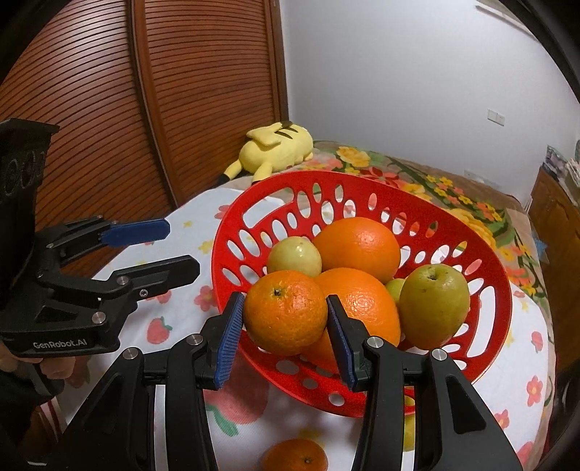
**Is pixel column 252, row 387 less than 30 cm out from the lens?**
Yes

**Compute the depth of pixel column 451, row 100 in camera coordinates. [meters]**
1.124 m

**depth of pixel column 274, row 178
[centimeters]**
22.3 cm

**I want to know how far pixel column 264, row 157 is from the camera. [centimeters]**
88.8 cm

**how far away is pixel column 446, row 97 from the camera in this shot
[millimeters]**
1136 mm

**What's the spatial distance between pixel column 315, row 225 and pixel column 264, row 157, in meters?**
0.715 m

